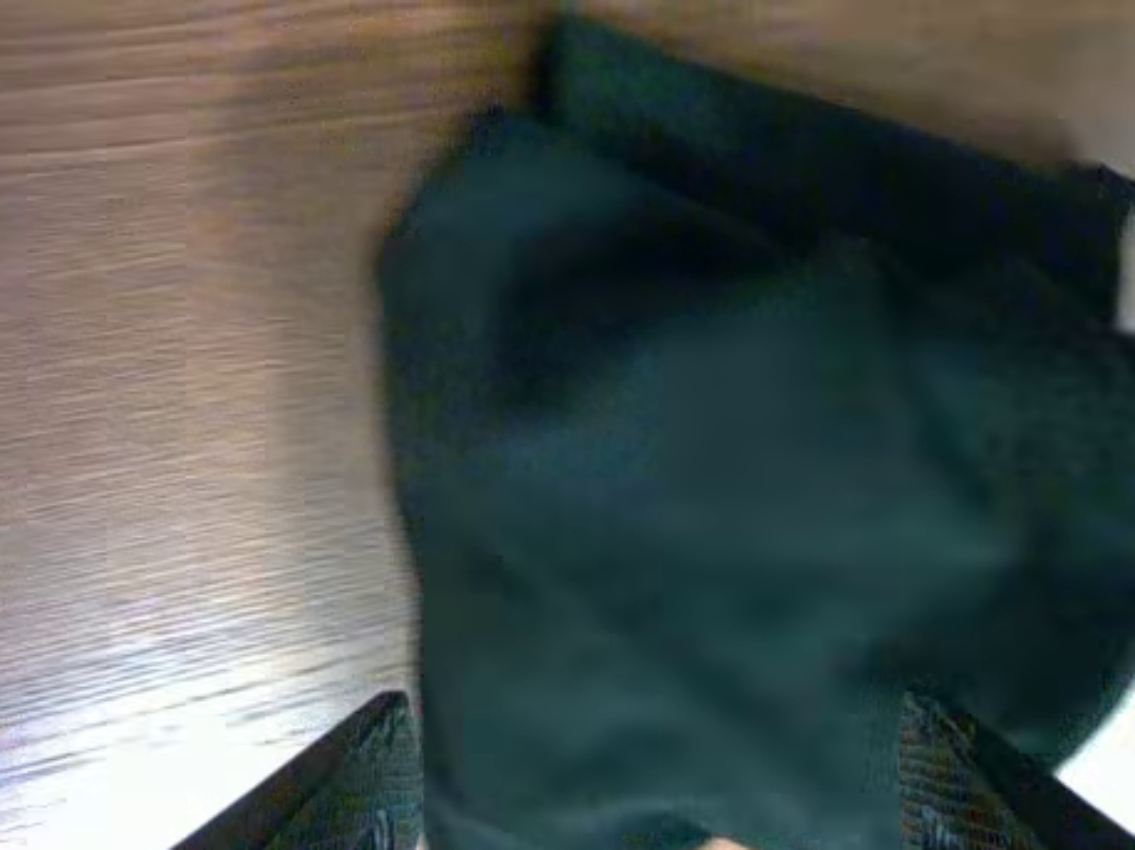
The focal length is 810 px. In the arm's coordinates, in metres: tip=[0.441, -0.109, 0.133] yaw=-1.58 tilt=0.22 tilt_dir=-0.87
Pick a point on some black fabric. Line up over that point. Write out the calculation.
Black fabric: pixel (806, 467)
Going straight down, the gripper lands at: (589, 454)
Offset right in the picture ≈ 0.052 m
Offset up in the picture ≈ -0.004 m
Picture right, in the arm's axes = (cos(yaw), sin(yaw)) = (cos(-1.58), sin(-1.58)) = (-0.009, -1.000)
Picture up, in the arm's axes = (-sin(yaw), cos(yaw)) = (1.000, -0.009)
Move = offset right × picture right + offset up × picture up = 0.052 × (-0.009, -1.000) + (-0.004) × (1.000, -0.009) = (-0.004, -0.052) m
New position = tip + move = (0.441, -0.109) + (-0.004, -0.052) = (0.437, -0.161) m
Length of the move = √((-0.004)² + (-0.052)²) = 0.052 m
Lined up before moving (within 0.02 m)? 0.052 ≥ 0.02, so no
